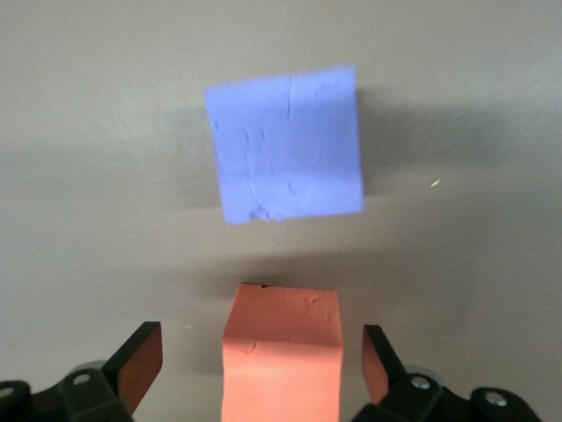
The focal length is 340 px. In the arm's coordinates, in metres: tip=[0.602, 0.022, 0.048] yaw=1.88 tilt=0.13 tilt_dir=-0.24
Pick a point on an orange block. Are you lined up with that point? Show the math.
Orange block: at (282, 338)
Going straight down, the gripper lands at: (263, 339)
Error right in the picture ≈ 0.009 m
Error up in the picture ≈ -0.001 m
Picture right, in the arm's axes = (cos(yaw), sin(yaw)) = (cos(1.88), sin(1.88)) = (-0.304, 0.953)
Picture up, in the arm's axes = (-sin(yaw), cos(yaw)) = (-0.953, -0.304)
Move = error right × picture right + error up × picture up = 0.009 × (-0.304, 0.953) + (-0.001) × (-0.953, -0.304) = (-0.002, 0.009) m
New position = tip + move = (0.602, 0.022) + (-0.002, 0.009) = (0.600, 0.031) m
Distance to move = √((-0.002)² + 0.009²) = 0.009 m
Lined up (within 0.02 m)? 0.009 < 0.02, so yes
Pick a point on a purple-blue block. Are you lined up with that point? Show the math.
Purple-blue block: at (285, 131)
Going straight down, the gripper lands at: (263, 339)
Error right in the picture ≈ 0.014 m
Error up in the picture ≈ 0.099 m
Picture right, in the arm's axes = (cos(yaw), sin(yaw)) = (cos(1.88), sin(1.88)) = (-0.304, 0.953)
Picture up, in the arm's axes = (-sin(yaw), cos(yaw)) = (-0.953, -0.304)
Move = error right × picture right + error up × picture up = 0.014 × (-0.304, 0.953) + 0.099 × (-0.953, -0.304) = (-0.099, -0.017) m
New position = tip + move = (0.602, 0.022) + (-0.099, -0.017) = (0.503, 0.005) m
Distance to move = √((-0.099)² + (-0.017)²) = 0.100 m
Lined up (within 0.02 m)? 0.100 ≥ 0.02, so no
